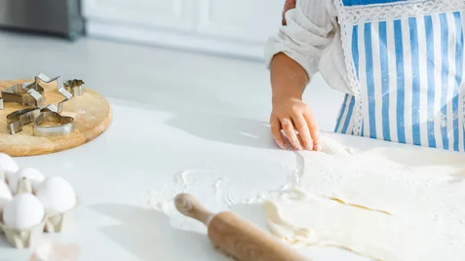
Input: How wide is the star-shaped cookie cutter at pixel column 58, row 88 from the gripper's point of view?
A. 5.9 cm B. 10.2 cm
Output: A.
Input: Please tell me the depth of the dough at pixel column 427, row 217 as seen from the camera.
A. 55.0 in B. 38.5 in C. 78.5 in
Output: A.
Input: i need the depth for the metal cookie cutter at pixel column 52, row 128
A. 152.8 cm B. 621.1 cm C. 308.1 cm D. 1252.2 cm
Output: A.
